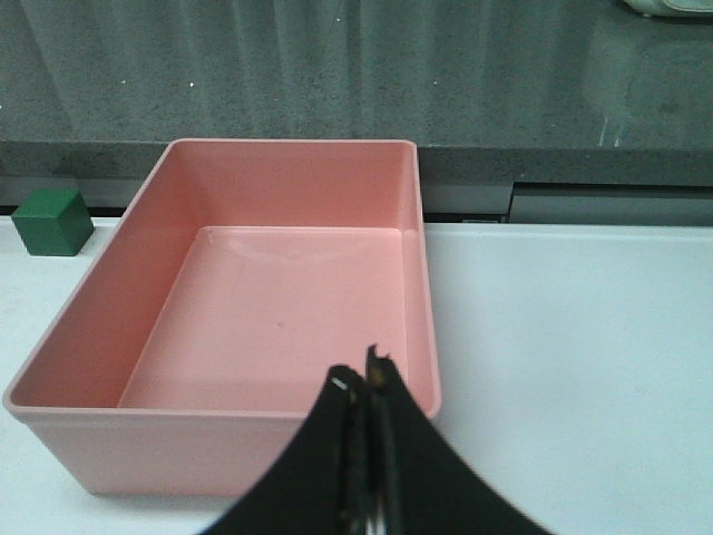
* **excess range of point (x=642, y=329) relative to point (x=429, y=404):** 169 millimeters
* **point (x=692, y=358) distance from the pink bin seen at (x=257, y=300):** 372 millimeters
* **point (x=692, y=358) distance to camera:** 453 millimeters
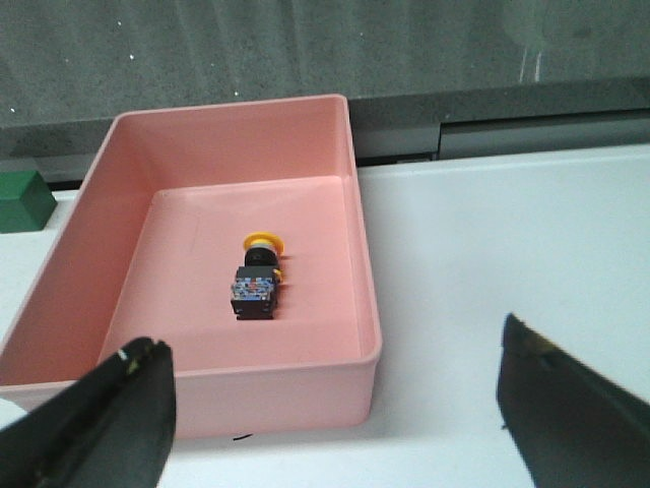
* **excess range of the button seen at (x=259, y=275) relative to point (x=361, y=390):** 119 millimeters
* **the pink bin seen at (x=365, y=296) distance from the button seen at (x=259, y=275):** 121 millimeters
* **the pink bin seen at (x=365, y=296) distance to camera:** 356 millimeters
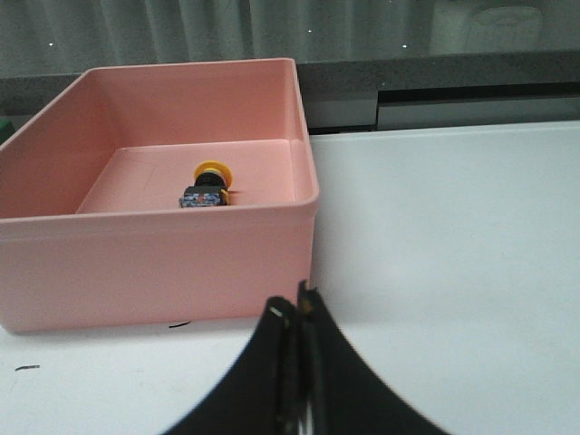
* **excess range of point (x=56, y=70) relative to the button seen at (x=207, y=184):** 118 millimeters
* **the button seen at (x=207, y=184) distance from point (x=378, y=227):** 168 millimeters
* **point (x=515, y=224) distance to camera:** 410 millimeters
